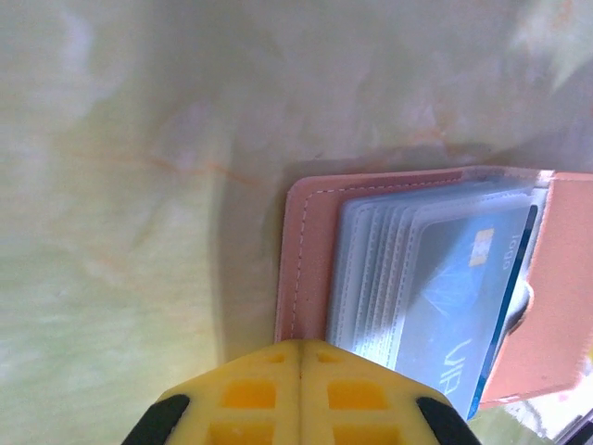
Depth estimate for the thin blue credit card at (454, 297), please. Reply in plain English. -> 4.0 inches.
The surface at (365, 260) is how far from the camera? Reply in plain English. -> That's 3.5 inches.
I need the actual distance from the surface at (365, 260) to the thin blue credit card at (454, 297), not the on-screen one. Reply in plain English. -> Around 1.3 inches.
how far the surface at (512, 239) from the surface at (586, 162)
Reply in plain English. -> 3.9 inches
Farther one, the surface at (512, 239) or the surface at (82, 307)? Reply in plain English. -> The surface at (512, 239) is the farther one.
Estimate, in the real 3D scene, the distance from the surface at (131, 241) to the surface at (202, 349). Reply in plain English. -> Roughly 1.2 inches.
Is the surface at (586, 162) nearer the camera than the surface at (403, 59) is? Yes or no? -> no
